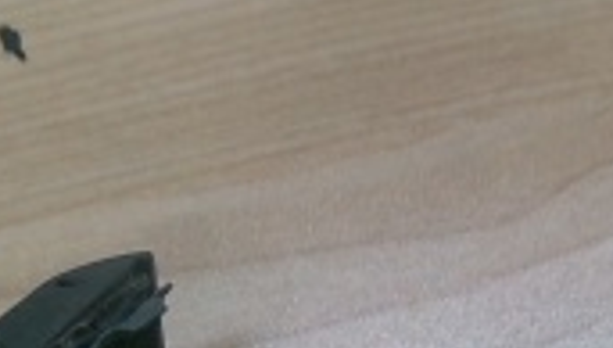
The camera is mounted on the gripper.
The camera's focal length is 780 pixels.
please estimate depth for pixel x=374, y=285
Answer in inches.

4.5 inches

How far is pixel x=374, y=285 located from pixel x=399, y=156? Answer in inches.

0.8 inches

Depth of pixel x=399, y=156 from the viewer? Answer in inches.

4.8 inches

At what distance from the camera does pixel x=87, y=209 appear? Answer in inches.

5.0 inches

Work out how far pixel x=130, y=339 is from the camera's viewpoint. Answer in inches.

3.2 inches

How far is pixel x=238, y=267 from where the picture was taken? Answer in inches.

4.7 inches

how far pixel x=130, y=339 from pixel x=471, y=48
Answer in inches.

2.9 inches

